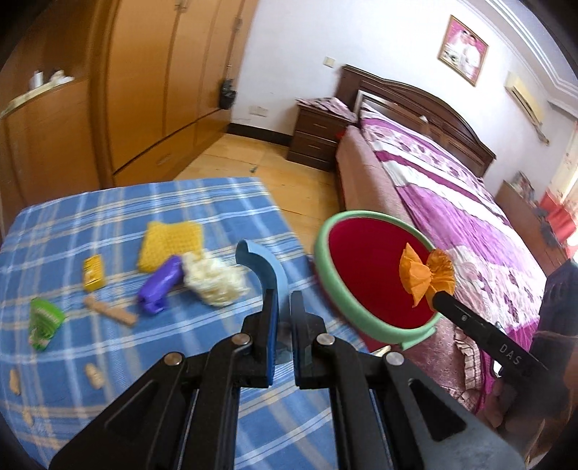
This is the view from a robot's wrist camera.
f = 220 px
[request] Camera distance of the yellow knitted cloth at x=170, y=242 (cm)?
[reply] 25.7
[request] 20cm — is the desk at x=108, y=217 closer than that to the camera?
[reply] no
[request] How far off is the white fluffy wad at x=213, y=278 from whoever took this picture (cm)?
[reply] 21.4
[request] Say how far the desk at x=108, y=217 is from the yellow knitted cloth at x=170, y=242. (in cm)
[reply] 13.8
[request] What's the distance from my viewpoint to the purple wrapper at x=159, y=286 (cm)?
[reply] 19.8
[request] Tell me the distance between the purple wrapper at x=159, y=286 and the white fluffy wad at x=213, y=278. (in cm)
[reply] 6.0
[request] Is pixel x=238, y=166 at less than 200cm from the camera?
[reply] yes
[request] how about pixel x=345, y=136, is it farther than 200cm from the camera
[reply] no
